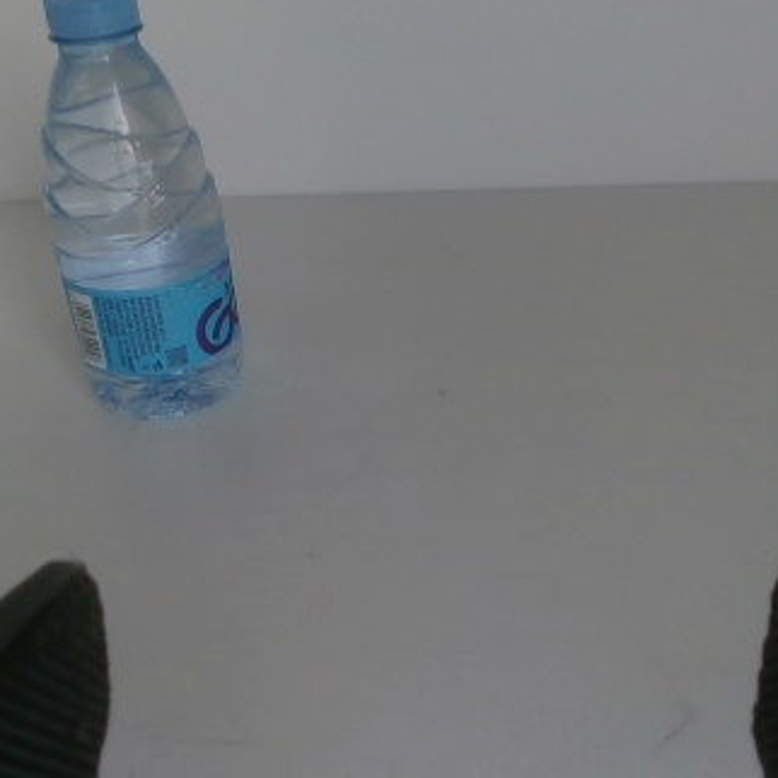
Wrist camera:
Measured from the camera, the bottle at (134, 213) is 38.5 cm away.
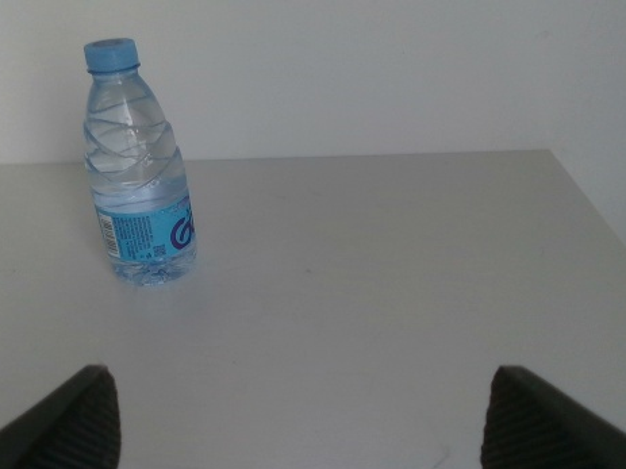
Measured from the camera, the blue cap at (111, 54) is 35.7 cm away.
